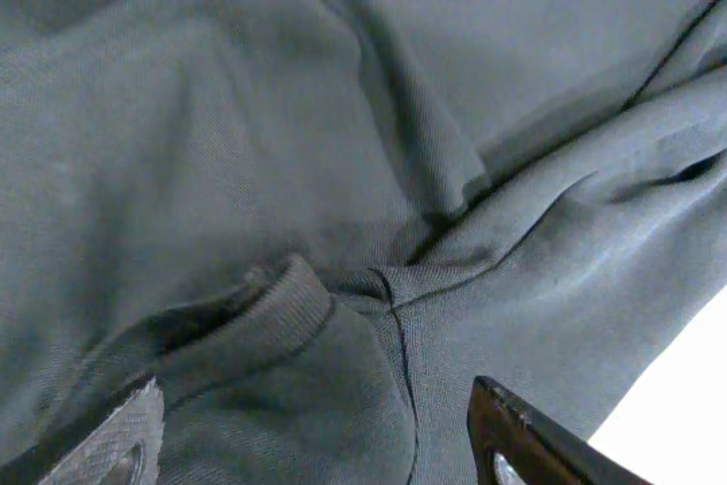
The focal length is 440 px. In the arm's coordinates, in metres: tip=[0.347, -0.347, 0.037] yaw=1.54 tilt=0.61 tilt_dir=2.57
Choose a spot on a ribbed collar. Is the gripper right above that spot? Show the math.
Ribbed collar: pixel (284, 317)
Going straight down, the gripper lands at: (272, 361)
Error right in the image ~ 0.004 m
Error up in the image ~ 0.014 m
Image right, in the arm's axes = (cos(yaw), sin(yaw)) = (cos(1.54), sin(1.54)) = (0.031, 1.000)
Image up, in the arm's axes = (-sin(yaw), cos(yaw)) = (-1.000, 0.031)
Move = error right * image right + error up * image up = 0.004 * (0.031, 1.000) + 0.014 * (-1.000, 0.031) = (-0.014, 0.004) m
Target = tip + move = (0.347, -0.347) + (-0.014, 0.004) = (0.333, -0.343) m
Distance to move = sqrt((-0.014)**2 + 0.004**2) = 0.015 m
Lined up (within 0.02 m)? 0.015 < 0.02, so yes
